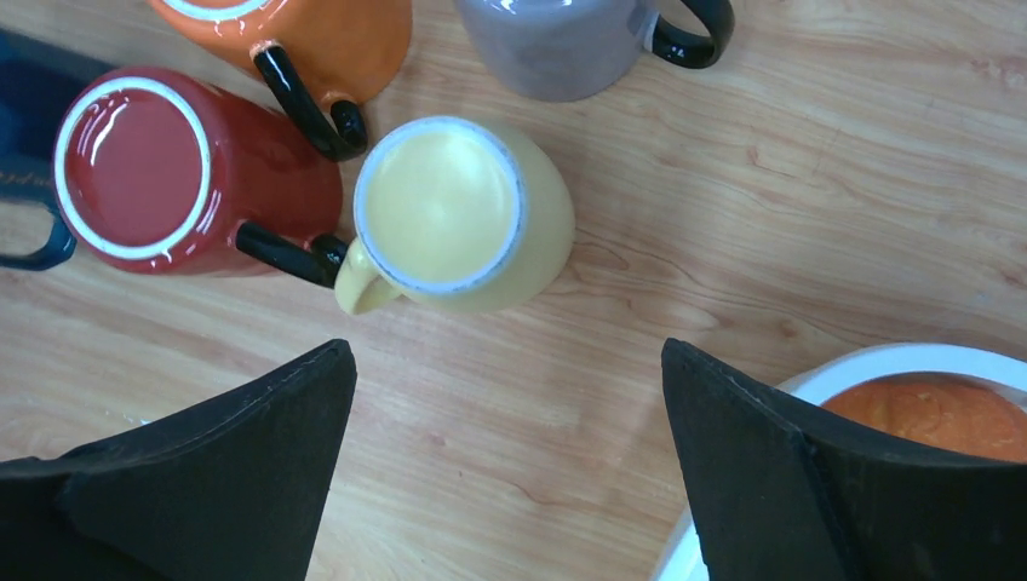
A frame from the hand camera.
How far off is the handle near (686, 49) from whoever took this picture? Give it in inches. Tell me briefly.
Close to 9.0 inches.
If I'm looking through this camera, how far away is the blue mug near (47, 73)? Give it in inches. Answer in a sentence.
The camera is 8.7 inches from the blue mug near (47, 73).
Quick one: is the red mug near (194, 180) under 2 inches wide? Yes or no?
no
